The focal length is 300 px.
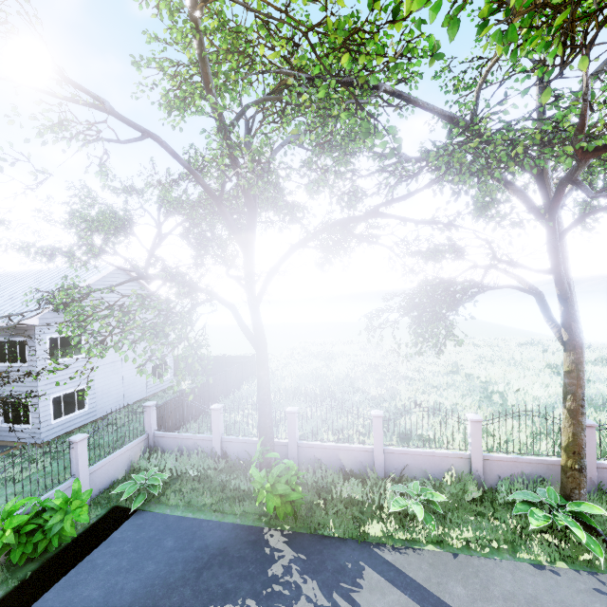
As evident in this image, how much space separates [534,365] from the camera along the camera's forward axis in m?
26.0

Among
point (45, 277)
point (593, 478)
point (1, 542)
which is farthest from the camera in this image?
point (45, 277)

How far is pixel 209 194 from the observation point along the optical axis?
1031 cm

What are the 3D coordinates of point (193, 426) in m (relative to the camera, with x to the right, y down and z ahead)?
(-5.72, 6.36, 15.71)

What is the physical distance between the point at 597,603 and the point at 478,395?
13602mm

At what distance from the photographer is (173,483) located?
11.7 meters

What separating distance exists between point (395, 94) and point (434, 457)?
11.9 metres

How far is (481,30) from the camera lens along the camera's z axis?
10.1 feet

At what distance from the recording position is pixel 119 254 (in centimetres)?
3041

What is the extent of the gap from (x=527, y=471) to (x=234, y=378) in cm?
1719

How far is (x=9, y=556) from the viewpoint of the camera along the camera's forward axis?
26.1 ft

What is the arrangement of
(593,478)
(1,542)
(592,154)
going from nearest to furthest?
(592,154)
(1,542)
(593,478)

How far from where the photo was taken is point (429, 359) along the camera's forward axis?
97.8ft

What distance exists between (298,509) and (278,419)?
25.1 ft

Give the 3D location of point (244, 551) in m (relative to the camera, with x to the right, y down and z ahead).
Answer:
(-1.64, 6.87, 8.41)

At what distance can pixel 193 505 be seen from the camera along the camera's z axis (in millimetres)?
10453

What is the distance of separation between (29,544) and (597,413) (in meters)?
23.7

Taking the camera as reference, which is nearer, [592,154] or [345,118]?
[345,118]

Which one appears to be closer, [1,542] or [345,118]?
[345,118]

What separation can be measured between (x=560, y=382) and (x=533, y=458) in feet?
53.8

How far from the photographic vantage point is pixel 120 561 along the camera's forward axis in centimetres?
827

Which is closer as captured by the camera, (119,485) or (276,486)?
(276,486)

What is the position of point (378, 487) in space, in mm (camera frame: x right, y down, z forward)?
(2669, 6496, 10742)
